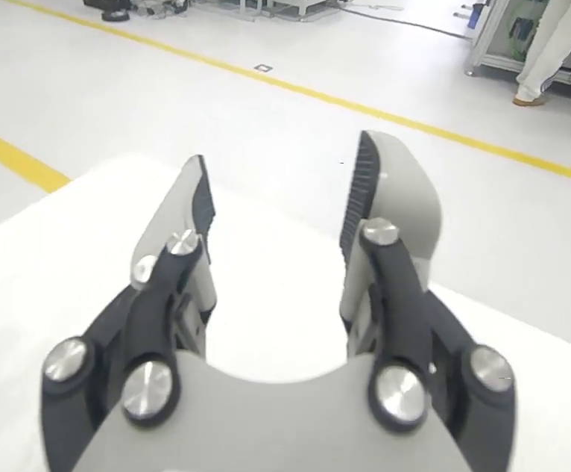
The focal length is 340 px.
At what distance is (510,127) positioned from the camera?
2046mm

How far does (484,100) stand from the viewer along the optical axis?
7.490ft

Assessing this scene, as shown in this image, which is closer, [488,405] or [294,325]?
[488,405]

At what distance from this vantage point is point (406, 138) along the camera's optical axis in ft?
6.158

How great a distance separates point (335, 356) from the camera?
353 mm

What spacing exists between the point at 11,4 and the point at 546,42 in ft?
15.148

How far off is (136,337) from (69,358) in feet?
0.047

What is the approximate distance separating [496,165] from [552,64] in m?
0.969

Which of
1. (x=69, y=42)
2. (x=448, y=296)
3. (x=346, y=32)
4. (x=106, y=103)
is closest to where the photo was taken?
(x=448, y=296)

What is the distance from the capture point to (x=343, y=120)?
6.436ft

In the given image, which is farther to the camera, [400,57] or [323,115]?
[400,57]

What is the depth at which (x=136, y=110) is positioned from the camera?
180.9cm

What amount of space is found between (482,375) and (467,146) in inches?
83.79

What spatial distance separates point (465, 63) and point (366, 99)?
136.4 centimetres

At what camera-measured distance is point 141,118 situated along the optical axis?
1.769m

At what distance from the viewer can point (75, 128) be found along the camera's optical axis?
1.643 metres

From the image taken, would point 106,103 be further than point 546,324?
Yes

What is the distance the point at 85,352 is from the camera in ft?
0.243

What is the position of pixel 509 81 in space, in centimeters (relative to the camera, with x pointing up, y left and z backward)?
(127.4, -185.1, -254.7)

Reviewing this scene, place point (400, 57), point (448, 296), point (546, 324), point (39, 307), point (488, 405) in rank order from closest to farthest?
point (488, 405) < point (39, 307) < point (448, 296) < point (546, 324) < point (400, 57)

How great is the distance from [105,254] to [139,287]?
35.5cm

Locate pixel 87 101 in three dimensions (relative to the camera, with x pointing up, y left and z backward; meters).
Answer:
(0.803, 1.190, -1.818)

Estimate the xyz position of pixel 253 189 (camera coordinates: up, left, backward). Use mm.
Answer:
(229, 148, -1508)
